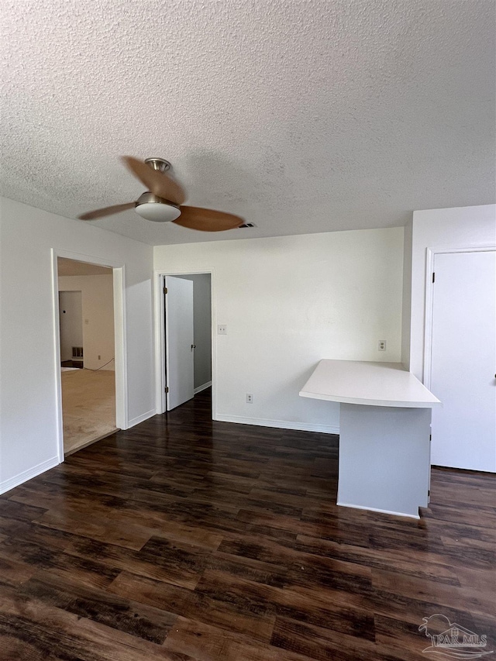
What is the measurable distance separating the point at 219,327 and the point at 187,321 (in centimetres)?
98

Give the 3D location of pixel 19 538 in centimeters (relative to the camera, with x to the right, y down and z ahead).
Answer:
(-146, 133, 199)

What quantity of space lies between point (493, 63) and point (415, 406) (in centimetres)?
158

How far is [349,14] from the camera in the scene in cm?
96

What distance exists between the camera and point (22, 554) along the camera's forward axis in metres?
1.86

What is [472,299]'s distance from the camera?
272 centimetres

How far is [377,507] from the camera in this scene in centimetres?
226

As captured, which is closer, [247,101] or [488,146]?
[247,101]

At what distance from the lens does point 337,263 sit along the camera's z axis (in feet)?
11.6

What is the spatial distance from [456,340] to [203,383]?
4.16 meters

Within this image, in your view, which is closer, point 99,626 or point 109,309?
point 99,626

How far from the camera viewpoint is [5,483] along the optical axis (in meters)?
2.51

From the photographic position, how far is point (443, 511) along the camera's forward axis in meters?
2.25

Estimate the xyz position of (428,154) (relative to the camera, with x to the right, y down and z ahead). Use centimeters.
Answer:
(106, -103, 182)

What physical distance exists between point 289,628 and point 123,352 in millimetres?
3084

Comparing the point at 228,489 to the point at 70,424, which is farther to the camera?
the point at 70,424

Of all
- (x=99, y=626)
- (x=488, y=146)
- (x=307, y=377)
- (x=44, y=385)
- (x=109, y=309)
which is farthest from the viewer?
(x=109, y=309)

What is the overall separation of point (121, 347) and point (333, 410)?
2644 millimetres

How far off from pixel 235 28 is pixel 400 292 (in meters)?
2.95

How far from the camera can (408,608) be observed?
1510 millimetres

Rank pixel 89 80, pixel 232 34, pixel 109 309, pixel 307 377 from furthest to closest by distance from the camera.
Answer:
pixel 109 309 > pixel 307 377 > pixel 89 80 > pixel 232 34

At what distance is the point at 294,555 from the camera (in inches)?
72.6

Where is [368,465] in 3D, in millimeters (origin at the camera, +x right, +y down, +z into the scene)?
(873, 977, 2254)
